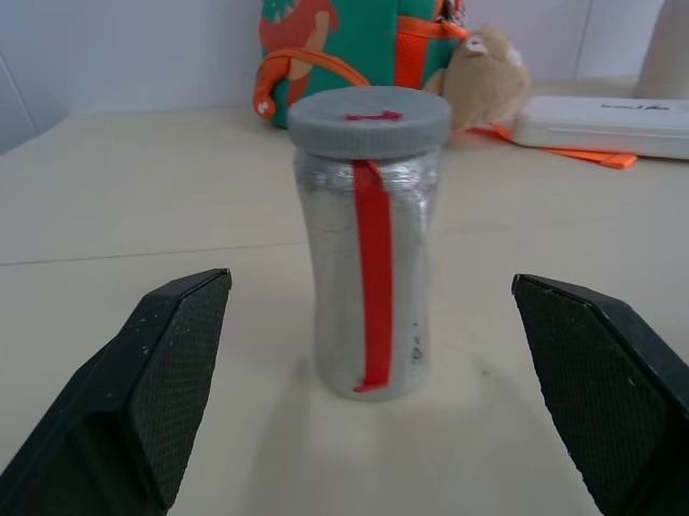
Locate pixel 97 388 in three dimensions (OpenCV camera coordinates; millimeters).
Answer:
(-35, 18, 59)

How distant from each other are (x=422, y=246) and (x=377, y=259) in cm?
1.7

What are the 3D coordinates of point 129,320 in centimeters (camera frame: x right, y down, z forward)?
(-3.6, 1.0, 7.1)

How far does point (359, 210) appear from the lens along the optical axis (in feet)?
0.414

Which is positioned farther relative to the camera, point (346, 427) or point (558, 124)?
point (558, 124)

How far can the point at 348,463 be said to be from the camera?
5.96 inches

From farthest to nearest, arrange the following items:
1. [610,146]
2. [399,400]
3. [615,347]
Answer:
[610,146] > [399,400] > [615,347]

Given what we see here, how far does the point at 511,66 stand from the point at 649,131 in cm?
13.7

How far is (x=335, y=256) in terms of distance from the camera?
138mm

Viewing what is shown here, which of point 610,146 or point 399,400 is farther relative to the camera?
point 610,146

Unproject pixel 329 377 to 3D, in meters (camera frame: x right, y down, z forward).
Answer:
(-0.006, 0.049, 0.174)

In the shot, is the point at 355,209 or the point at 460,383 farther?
the point at 460,383

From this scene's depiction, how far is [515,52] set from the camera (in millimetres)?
369

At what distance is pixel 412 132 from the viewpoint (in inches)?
4.68

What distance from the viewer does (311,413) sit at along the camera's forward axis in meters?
0.171

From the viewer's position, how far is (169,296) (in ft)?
0.250

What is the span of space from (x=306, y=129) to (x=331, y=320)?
6.8 centimetres

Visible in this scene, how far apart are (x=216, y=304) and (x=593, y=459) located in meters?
0.077

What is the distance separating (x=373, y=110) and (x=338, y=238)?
0.133 ft

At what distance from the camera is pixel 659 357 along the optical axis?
63mm

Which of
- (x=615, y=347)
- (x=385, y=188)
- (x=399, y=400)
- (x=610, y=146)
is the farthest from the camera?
(x=610, y=146)

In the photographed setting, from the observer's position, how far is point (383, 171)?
121 mm

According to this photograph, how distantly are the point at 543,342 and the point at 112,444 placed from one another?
81 mm
